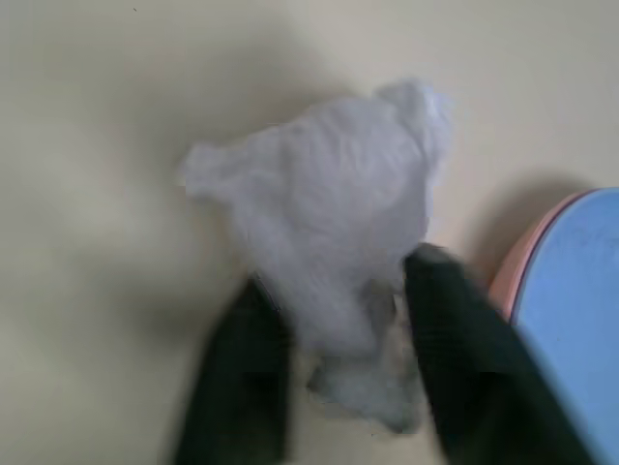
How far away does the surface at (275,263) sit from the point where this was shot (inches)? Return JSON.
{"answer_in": 2.8}

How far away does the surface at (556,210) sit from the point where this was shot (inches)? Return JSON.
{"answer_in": 6.0}

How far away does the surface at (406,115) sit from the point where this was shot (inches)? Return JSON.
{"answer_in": 3.2}

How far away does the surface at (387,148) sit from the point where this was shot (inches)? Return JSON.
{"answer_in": 3.0}

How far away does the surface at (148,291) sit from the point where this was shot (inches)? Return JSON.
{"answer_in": 4.0}

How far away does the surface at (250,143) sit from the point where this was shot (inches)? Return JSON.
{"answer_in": 3.1}

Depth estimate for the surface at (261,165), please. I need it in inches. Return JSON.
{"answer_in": 2.9}

